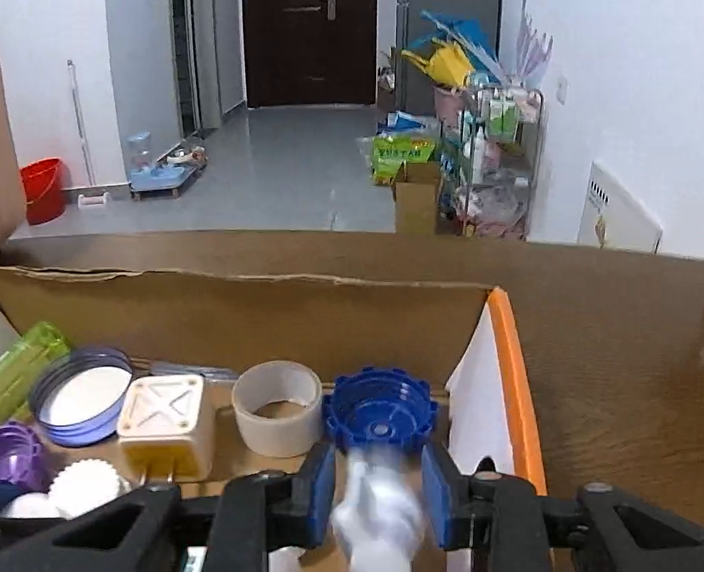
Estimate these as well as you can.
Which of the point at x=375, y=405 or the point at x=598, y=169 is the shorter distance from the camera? Going with the point at x=375, y=405.
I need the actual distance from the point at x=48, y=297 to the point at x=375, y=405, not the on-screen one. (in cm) approx 20.4 centimetres
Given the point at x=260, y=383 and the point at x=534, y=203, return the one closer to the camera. That's the point at x=260, y=383.
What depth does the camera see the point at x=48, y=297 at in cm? Somewhere near 26.8 centimetres.
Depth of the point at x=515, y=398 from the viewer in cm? 16.3 centimetres, roughly.
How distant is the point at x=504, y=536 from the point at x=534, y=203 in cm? About 185.3 centimetres.
